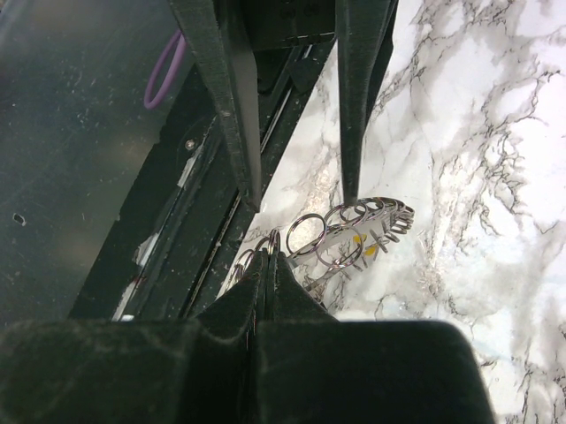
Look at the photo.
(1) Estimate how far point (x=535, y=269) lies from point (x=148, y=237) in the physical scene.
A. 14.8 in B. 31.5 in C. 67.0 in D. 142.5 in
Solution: A.
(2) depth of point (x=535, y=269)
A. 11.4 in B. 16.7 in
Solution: A.
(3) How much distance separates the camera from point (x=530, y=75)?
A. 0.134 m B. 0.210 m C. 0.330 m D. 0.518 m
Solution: C.
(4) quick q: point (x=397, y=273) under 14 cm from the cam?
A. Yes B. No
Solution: B.
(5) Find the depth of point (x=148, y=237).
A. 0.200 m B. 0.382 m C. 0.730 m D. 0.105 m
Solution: B.
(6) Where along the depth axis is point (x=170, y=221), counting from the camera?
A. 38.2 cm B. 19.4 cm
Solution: A.
